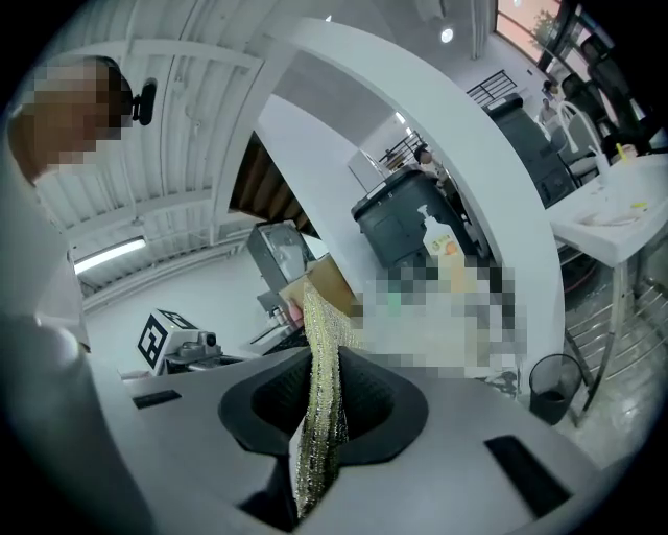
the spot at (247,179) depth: 1.86 m.
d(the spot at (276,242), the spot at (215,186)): 1.09 m.
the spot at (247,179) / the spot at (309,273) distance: 1.81 m.
